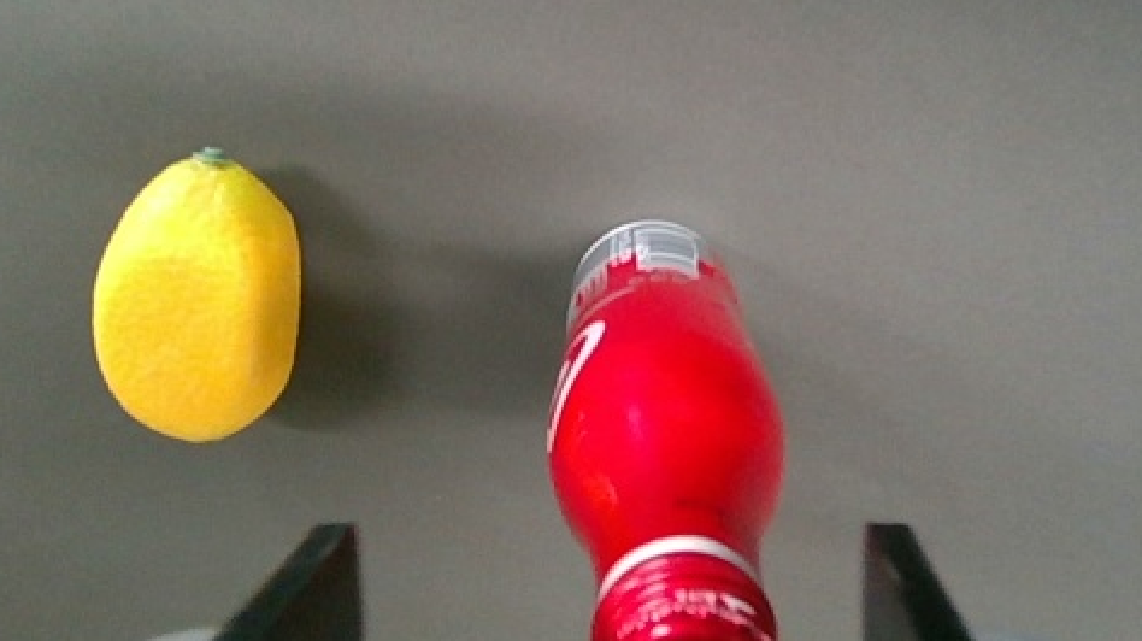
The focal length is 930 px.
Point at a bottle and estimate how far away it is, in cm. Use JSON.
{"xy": [666, 420], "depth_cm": 16.8}
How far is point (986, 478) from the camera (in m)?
0.32
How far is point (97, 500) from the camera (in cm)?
29.8
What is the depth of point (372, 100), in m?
0.28
